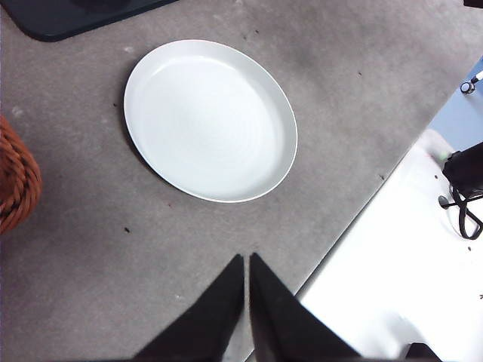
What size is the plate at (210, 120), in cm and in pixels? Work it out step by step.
True span ≈ 18.6 cm
Opposite edges: (133, 69), (287, 172)
Span in the image = sqrt((287 - 133)^2 + (172 - 69)^2) = 185 px
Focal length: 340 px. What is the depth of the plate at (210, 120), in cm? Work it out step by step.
Distance = focal length * true span / span in the image = 340 * 18.6 / 185 = 34.2 cm
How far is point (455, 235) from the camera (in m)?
0.47
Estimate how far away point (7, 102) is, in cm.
29.0
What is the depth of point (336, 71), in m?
0.48
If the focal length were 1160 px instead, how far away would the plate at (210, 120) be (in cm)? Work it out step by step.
Distance = focal length * true span / span in the image = 1160 * 18.6 / 185 = 116.6 cm
